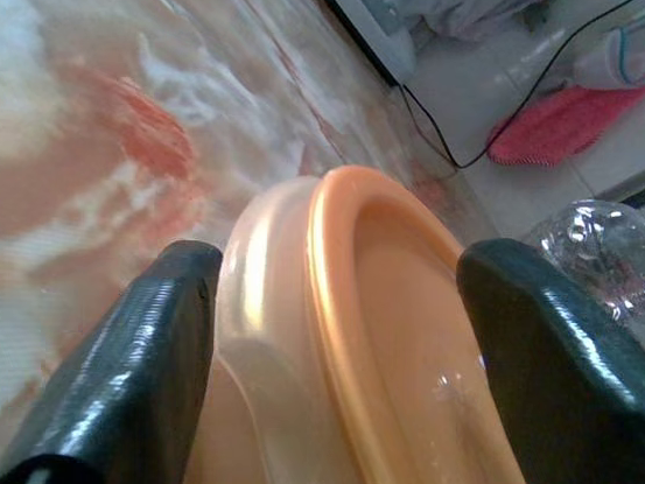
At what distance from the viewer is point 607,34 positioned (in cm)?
73.2

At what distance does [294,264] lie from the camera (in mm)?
104

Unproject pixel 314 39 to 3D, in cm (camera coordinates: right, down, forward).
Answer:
(-0.7, -18.9, 44.2)

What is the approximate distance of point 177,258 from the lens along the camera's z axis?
9.6cm

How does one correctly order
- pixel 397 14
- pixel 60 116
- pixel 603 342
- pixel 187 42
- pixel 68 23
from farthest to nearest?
1. pixel 397 14
2. pixel 187 42
3. pixel 68 23
4. pixel 60 116
5. pixel 603 342

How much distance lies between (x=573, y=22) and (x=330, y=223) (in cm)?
91.4

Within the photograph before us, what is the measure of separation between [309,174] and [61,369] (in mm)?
206

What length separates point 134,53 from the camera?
184mm

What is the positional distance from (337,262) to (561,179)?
34.26 inches

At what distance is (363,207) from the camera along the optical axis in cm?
12.2

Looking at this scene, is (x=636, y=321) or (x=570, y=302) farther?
(x=636, y=321)

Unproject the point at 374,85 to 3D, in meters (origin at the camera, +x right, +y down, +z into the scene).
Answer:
(0.063, -0.188, 0.573)

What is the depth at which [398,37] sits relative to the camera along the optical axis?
65.5 cm

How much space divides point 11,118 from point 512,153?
33.63 inches

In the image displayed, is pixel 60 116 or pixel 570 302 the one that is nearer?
pixel 570 302

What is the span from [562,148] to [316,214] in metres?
0.823

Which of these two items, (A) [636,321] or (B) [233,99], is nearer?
(A) [636,321]

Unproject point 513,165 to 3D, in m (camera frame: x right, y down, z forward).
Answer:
(0.359, -0.144, 0.897)

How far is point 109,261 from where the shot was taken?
12.3cm

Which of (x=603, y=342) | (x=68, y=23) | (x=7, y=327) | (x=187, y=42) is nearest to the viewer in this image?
(x=603, y=342)

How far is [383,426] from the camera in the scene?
0.082 meters

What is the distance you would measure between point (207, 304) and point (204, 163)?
102mm

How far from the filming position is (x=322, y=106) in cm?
34.8
